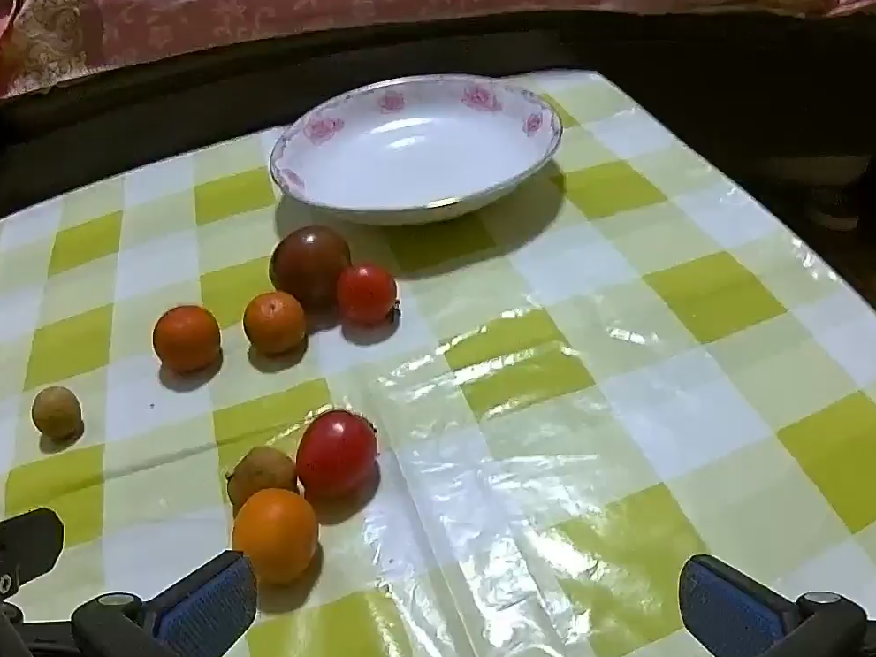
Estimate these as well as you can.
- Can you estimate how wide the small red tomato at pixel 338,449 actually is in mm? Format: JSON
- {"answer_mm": 32}
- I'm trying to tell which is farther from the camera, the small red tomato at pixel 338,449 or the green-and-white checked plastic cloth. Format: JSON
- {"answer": "green-and-white checked plastic cloth"}
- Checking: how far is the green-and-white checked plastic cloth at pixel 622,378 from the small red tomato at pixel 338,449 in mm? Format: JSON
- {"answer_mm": 127}
